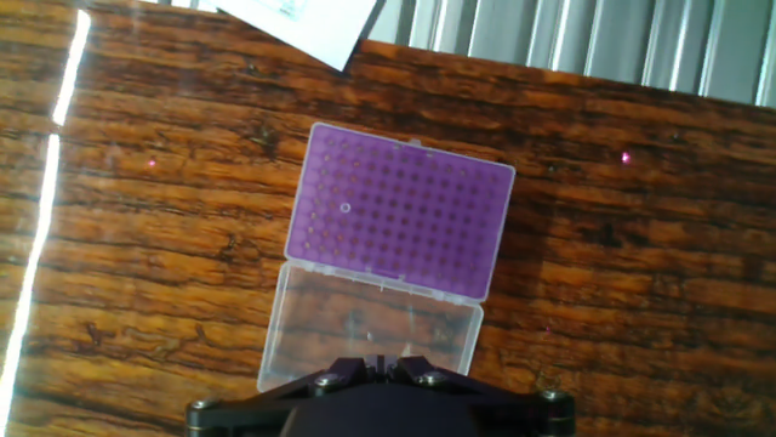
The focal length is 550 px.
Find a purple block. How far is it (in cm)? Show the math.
Position in the image: (400, 210)
Edge pixels: (298, 188), (500, 234)
Size in the image = sqrt((500 - 298)**2 + (234 - 188)**2) = 207 px
Real size ~ 12.1 cm
Depth = focal length * real size / size in the image = 550 * 12.1 / 207 = 32.1 cm
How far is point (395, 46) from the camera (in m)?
0.363
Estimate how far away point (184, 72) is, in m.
0.363
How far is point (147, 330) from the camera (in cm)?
36.6
